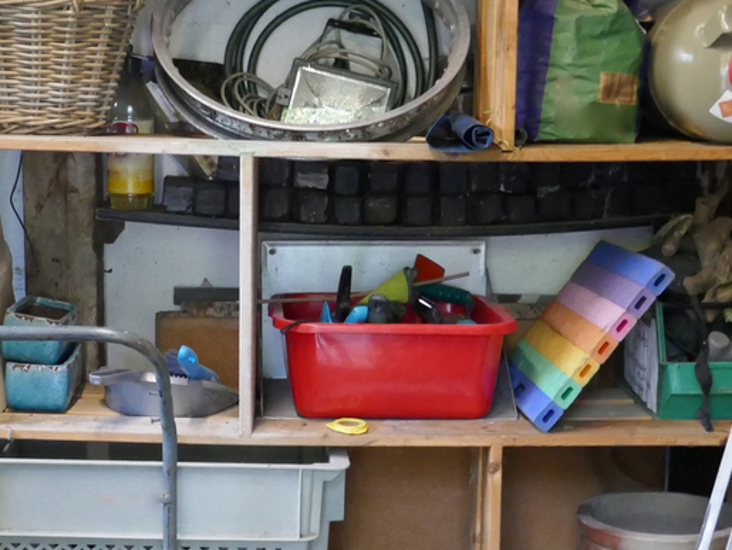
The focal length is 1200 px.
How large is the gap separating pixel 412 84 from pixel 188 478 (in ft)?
2.97

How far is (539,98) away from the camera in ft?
6.90

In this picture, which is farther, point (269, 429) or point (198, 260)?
point (198, 260)

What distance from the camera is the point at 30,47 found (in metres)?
1.92

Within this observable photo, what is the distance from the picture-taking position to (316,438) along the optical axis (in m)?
2.05

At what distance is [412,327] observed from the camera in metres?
2.06

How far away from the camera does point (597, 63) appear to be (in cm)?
209

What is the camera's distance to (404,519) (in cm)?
253

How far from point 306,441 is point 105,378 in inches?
15.0

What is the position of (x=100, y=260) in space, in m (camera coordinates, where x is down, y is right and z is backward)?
(-0.03, -0.54, -2.41)

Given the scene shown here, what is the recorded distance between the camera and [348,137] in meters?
2.04

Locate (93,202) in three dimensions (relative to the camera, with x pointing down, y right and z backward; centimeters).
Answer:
(-14, -55, -237)

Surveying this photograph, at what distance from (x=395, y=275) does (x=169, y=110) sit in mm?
547

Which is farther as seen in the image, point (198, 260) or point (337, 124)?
point (198, 260)

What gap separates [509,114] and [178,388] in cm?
73

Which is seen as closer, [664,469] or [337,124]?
[337,124]

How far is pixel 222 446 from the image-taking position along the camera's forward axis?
7.37 ft

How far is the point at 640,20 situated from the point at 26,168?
1207 mm

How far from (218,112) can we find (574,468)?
1072 millimetres

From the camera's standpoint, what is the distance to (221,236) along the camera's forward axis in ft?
8.09

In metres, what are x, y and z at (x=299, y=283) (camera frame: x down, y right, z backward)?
(0.02, -0.14, -2.47)
